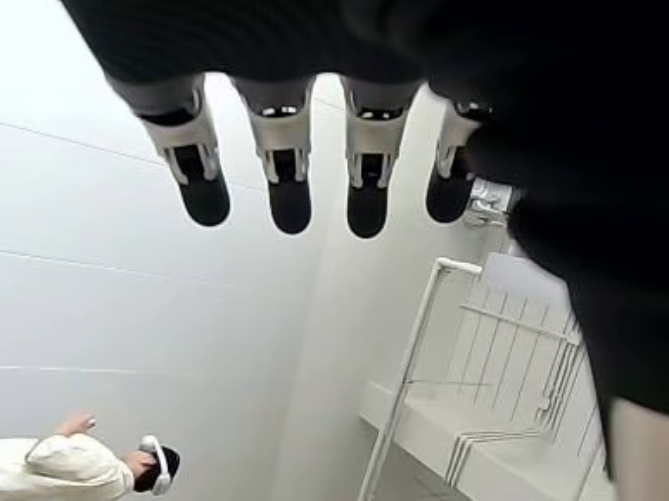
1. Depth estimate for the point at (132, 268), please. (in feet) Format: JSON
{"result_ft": 7.2}
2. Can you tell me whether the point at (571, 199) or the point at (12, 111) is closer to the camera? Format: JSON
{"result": "point at (571, 199)"}
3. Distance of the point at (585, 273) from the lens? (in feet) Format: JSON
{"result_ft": 0.2}
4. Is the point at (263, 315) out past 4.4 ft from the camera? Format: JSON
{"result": true}
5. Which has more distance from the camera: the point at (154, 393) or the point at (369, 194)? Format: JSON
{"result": "point at (154, 393)"}
